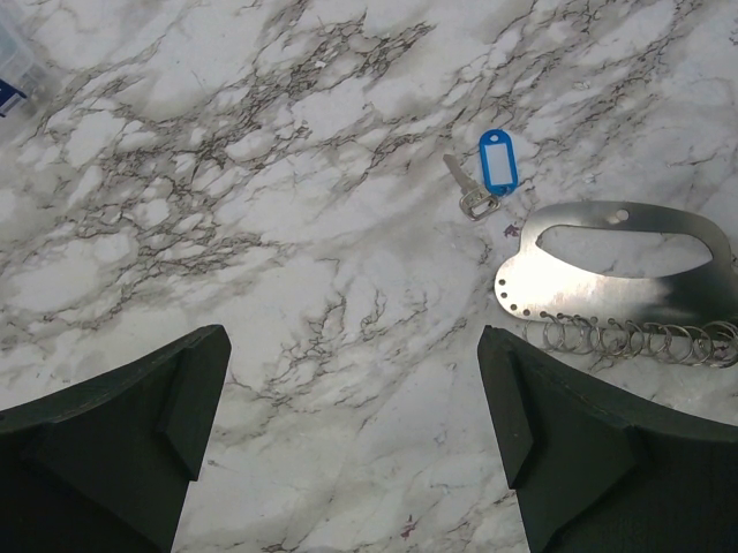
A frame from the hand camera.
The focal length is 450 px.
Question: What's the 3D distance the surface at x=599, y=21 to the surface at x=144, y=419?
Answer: around 0.371 meters

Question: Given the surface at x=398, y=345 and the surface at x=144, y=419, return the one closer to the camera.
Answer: the surface at x=144, y=419

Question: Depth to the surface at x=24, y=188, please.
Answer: around 0.378 meters

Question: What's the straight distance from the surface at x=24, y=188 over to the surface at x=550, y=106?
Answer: around 0.425 meters

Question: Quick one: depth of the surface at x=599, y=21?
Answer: around 0.316 meters

